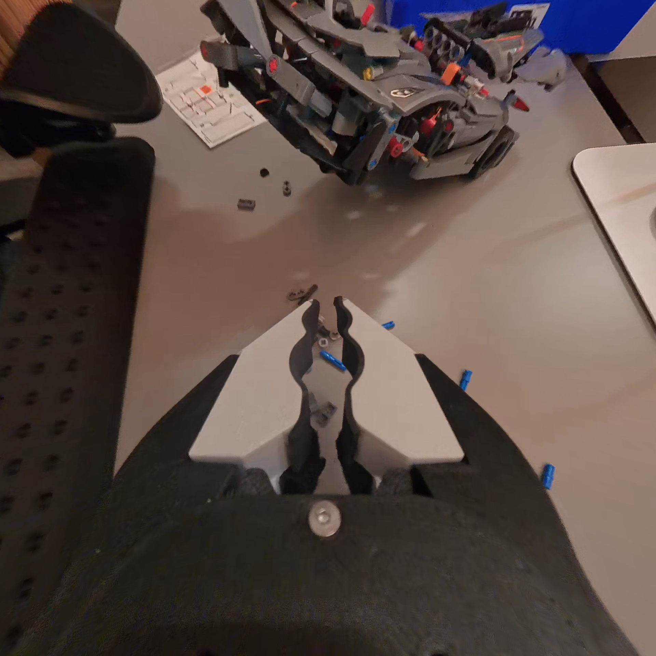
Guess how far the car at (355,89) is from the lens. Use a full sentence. Along the camera's viewing axis, the car at (355,89) is 11.6 centimetres out.
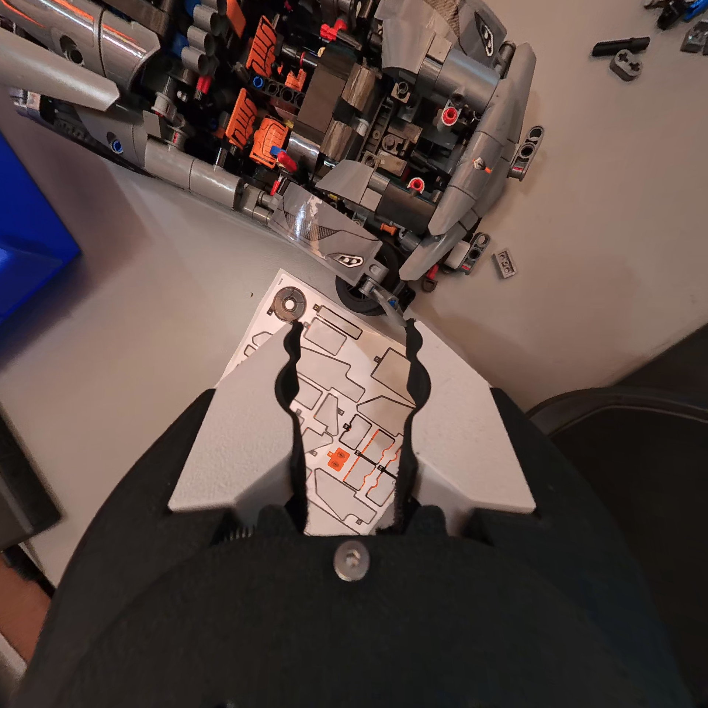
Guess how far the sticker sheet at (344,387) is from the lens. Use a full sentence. Along the camera's viewing axis, the sticker sheet at (344,387) is 20.1 centimetres out.
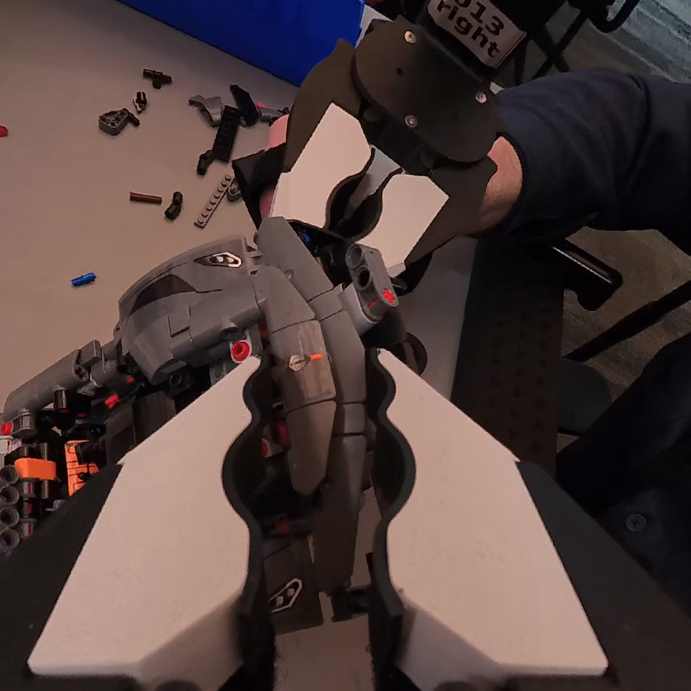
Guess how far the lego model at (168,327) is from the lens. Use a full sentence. Along the camera's viewing axis, the lego model at (168,327) is 16.6 centimetres out.
